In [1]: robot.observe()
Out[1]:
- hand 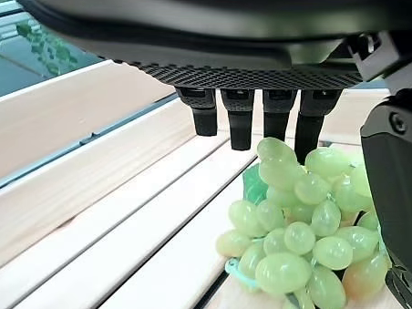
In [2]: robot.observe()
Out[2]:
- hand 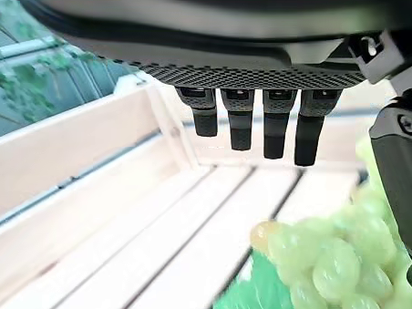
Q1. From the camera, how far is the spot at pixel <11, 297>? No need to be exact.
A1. roughly 26 centimeters

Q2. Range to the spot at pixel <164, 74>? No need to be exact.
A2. roughly 8 centimeters

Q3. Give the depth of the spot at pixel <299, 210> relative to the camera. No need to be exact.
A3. roughly 24 centimeters

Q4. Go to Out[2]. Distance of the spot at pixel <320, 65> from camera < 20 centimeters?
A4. yes

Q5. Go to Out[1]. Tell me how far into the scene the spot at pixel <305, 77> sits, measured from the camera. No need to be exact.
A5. roughly 8 centimeters

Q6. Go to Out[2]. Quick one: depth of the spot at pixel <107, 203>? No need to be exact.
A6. roughly 33 centimeters

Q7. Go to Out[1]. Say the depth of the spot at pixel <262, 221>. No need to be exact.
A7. roughly 17 centimeters

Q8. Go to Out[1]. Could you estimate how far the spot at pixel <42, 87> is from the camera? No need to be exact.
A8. roughly 29 centimeters

